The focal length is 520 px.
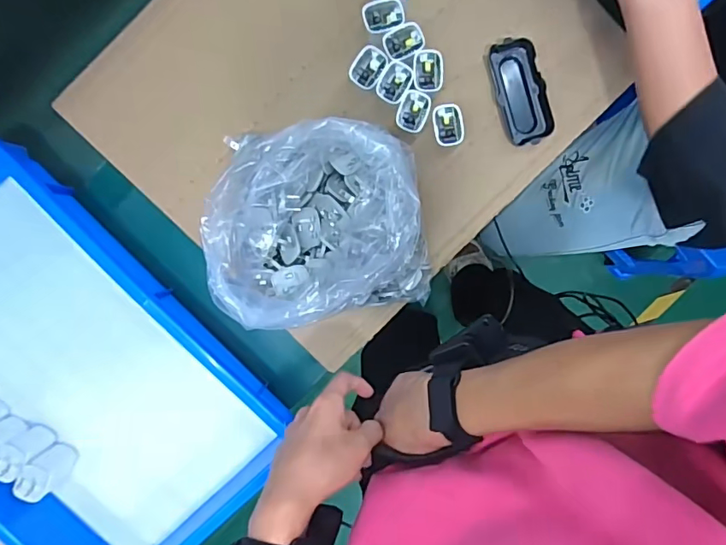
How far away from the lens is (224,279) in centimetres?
49.0

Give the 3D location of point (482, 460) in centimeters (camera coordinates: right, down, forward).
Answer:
(10.1, 15.7, 42.4)

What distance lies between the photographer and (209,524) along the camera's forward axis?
608mm

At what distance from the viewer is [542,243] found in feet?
2.668

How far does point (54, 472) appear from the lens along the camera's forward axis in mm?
639

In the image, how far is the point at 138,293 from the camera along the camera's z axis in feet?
1.834

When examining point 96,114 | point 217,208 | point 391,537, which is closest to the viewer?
point 391,537

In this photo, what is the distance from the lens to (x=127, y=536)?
0.657 m

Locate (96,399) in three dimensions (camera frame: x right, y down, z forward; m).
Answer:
(-0.303, 0.147, 0.649)

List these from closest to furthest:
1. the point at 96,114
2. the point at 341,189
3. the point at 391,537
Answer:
the point at 391,537, the point at 341,189, the point at 96,114

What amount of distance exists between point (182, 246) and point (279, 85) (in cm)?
21.2

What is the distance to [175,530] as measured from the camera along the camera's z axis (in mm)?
639

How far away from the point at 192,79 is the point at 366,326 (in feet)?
1.105

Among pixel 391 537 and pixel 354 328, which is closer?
pixel 391 537

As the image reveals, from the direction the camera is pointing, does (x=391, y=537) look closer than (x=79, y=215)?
Yes

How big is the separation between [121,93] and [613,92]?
54.8 centimetres

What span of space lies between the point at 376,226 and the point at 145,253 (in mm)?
286

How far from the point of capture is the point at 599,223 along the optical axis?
0.782 m

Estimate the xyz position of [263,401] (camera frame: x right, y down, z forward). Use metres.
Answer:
(-0.103, 0.138, 0.576)

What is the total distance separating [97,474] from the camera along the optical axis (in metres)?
0.654

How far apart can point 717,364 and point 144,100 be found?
600 mm

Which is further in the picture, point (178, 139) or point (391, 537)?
point (178, 139)

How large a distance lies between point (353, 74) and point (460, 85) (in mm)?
120
